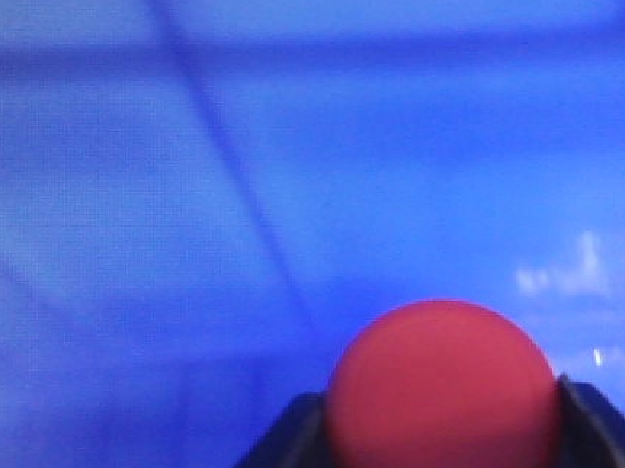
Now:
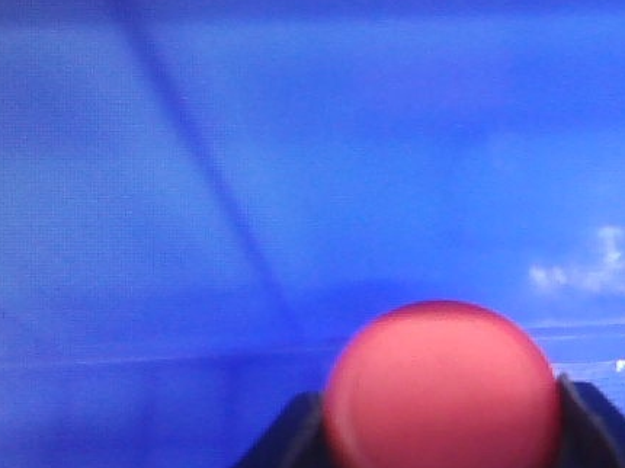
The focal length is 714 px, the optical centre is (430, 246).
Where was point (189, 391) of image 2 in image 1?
[219, 384]
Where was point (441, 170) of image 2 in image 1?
[434, 188]
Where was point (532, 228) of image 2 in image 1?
[514, 236]
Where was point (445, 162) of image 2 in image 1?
[437, 181]
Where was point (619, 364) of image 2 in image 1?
[596, 354]
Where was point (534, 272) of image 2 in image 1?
[518, 274]
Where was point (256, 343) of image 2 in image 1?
[277, 341]
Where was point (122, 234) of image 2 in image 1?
[169, 245]
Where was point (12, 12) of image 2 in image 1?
[98, 71]
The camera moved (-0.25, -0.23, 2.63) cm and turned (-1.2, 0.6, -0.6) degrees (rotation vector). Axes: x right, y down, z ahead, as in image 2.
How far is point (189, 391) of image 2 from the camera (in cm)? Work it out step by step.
In image 1: (219, 384)
Lens distortion: small
With the camera's turn undone = (219, 384) rotated by (1.2, -0.6, 0.6) degrees = (210, 367)
Parallax in y = 367 - 391 = -24 px
Pixels from centre = 367 - 246 = 121 px
Depth = (focal length * move down - pixels from centre * move ahead) / parallax = (714 * (-0.23) - 121 * 2.63) / (-24) = (-164.22 - 318.23) / (-24) = -482.45 / (-24) = 20.1 cm
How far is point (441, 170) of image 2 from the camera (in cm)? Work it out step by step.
In image 1: (434, 188)
Lens distortion: small
With the camera's turn undone = (434, 188) rotated by (1.2, -0.6, 0.6) degrees = (427, 173)
Parallax in x = 427 - 441 = -14 px
Pixels from centre = 427 - 430 = -3 px
Depth = (focal length * move right - pixels from centre * move ahead) / parallax = (714 * (-0.25) - (-3) * 2.63) / (-14) = (-178.5 - (-7.89)) / (-14) = -170.61 / (-14) = 12.2 cm
